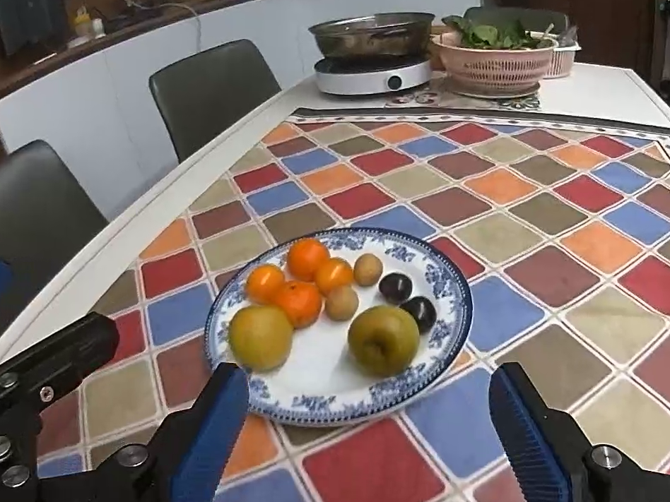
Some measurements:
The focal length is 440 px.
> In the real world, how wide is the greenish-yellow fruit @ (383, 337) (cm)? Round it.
5 cm
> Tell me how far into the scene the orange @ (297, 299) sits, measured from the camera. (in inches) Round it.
13 in
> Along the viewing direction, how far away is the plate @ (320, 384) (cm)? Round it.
30 cm
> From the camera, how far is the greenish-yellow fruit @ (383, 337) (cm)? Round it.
28 cm
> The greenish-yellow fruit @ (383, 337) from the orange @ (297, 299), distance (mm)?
86 mm
